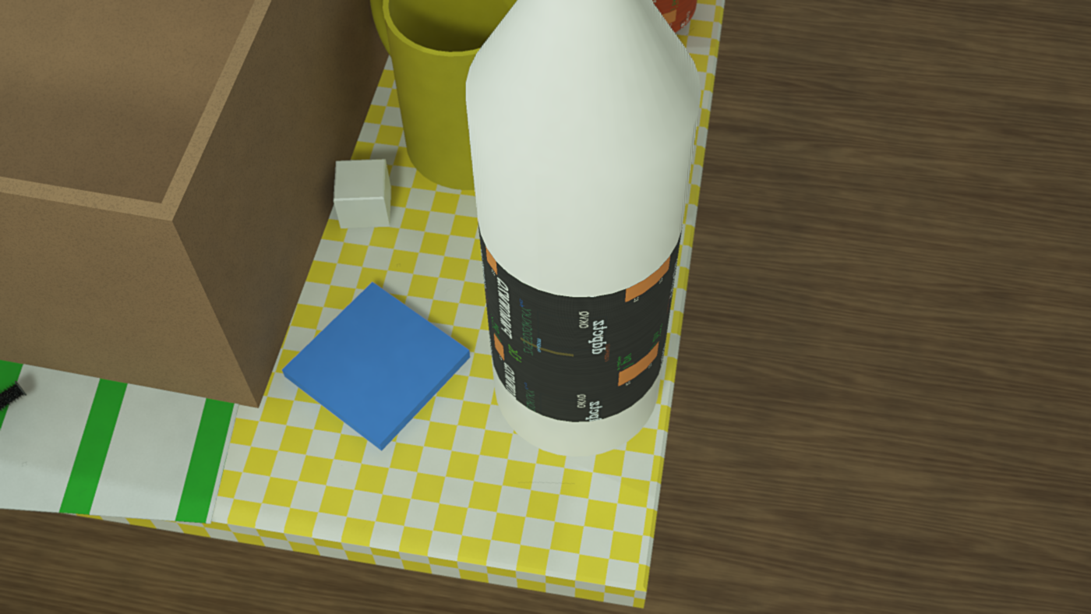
1. Depth difference? the spot at pixel (189, 86) vs. the spot at pixel (231, 319).
About 17.7 cm further away.
2. Which is nearer to the camera, would you say: the cube located at (362, 193) or the spot at pixel (114, 554)?
The cube located at (362, 193) is closer.
3. in the picture how much farther away the tile located at (376, 365) is than the spot at pixel (514, 305)
Estimated 12.8 cm.
4. is the spot at pixel (552, 419) behind the spot at pixel (700, 580) depth-wise
(Y/N)
N
5. How far does the spot at pixel (239, 211) lie from the point of view of this shot?
Somewhere near 57.7 cm.
6. Distance of the spot at pixel (239, 211) relative to the cube located at (362, 193)?
Roughly 12.1 cm.
7. distance from the tile located at (376, 365) to the spot at pixel (514, 305)?
Looks like 15.2 cm.
